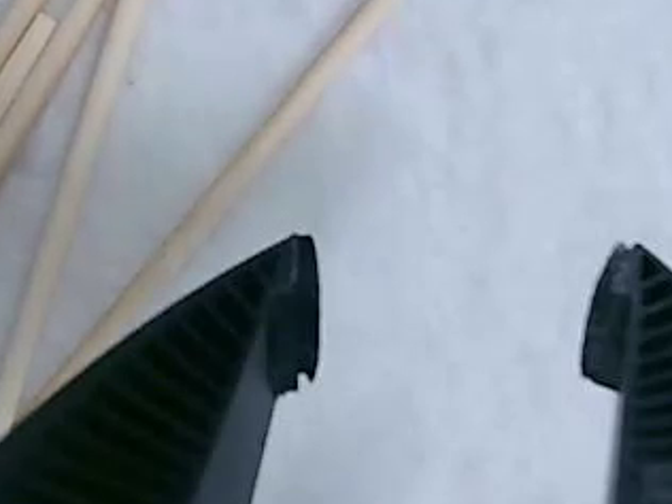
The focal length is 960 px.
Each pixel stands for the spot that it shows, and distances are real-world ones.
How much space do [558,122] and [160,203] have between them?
8.5cm

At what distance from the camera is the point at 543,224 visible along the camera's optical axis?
202mm

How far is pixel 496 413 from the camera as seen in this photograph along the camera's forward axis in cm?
20.0

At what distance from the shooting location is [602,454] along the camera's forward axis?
0.199m

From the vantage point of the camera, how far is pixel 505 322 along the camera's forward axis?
0.659ft

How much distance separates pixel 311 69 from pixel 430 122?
28 millimetres

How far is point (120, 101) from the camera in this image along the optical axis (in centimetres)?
20.0

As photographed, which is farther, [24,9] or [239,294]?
[24,9]

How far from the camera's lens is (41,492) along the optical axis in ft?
0.300

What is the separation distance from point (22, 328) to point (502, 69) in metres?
0.112

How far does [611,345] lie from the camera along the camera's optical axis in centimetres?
12.0

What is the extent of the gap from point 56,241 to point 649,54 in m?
0.131

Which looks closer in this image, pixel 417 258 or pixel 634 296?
pixel 634 296

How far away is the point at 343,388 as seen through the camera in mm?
200

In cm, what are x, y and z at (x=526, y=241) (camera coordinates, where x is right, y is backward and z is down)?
(4.0, -20.2, -0.2)

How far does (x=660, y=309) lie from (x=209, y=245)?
0.106m

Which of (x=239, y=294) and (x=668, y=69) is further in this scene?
(x=668, y=69)

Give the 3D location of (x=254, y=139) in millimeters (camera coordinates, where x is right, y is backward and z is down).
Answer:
(-17, -199, -23)

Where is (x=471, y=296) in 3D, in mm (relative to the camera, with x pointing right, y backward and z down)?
(28, -201, 9)

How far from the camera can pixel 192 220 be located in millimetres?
199

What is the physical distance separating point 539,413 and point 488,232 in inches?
1.48
